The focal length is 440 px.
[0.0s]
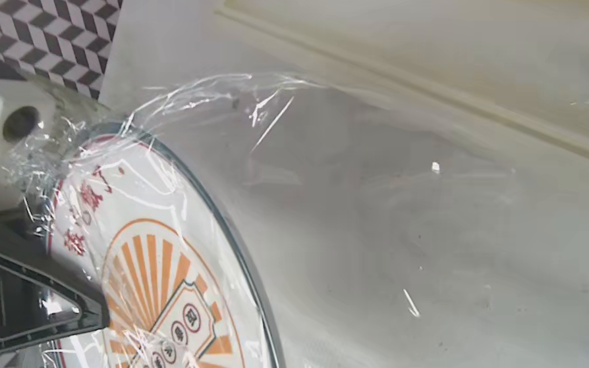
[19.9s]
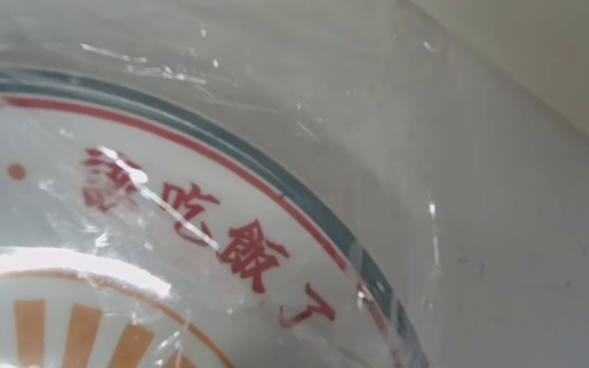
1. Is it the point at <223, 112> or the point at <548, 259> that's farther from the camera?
The point at <548, 259> is further.
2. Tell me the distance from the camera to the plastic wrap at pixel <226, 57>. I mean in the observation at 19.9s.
The camera is 10.2 cm from the plastic wrap at pixel <226, 57>.
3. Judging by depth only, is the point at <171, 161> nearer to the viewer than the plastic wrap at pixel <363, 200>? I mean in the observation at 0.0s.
Yes
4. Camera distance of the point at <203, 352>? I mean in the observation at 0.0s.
Approximately 17.0 cm.
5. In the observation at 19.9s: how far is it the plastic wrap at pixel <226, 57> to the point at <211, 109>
Looks like 1.2 cm.
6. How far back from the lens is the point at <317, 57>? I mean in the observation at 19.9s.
I'd say 10.7 cm.
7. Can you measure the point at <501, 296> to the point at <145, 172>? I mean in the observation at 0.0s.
That's roughly 20.2 cm.
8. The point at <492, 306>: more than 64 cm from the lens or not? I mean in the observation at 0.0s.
No
